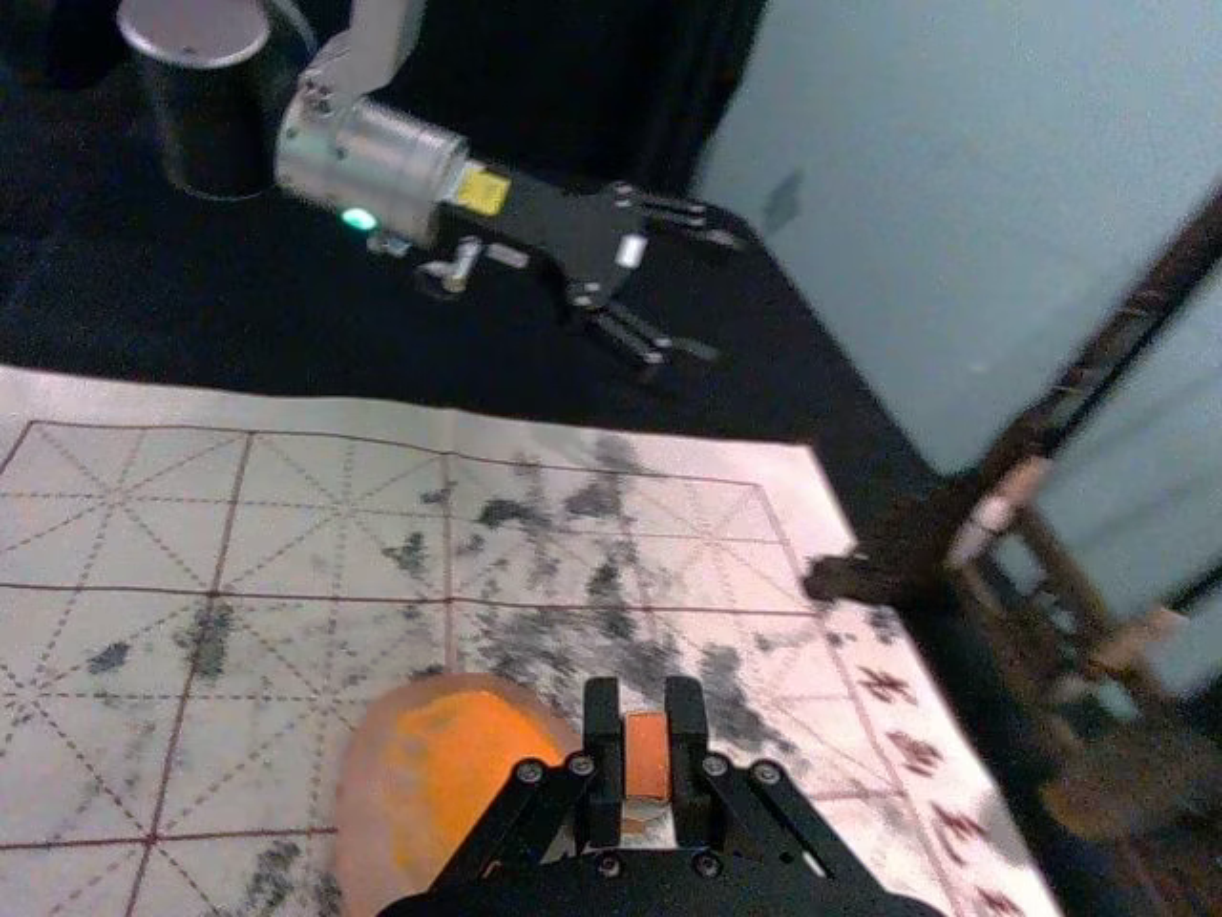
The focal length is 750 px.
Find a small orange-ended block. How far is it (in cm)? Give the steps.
Position in the image: (646, 749)
Edges: (647, 713), (647, 797)
Size in the image = 797 - 713 = 84 px
Physical size ~ 1.5 cm
Distance = focal length * physical size / size in the image = 750 * 1.5 / 84 = 13.4 cm
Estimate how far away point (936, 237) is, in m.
0.567
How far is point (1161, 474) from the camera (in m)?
0.401
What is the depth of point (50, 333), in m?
0.405
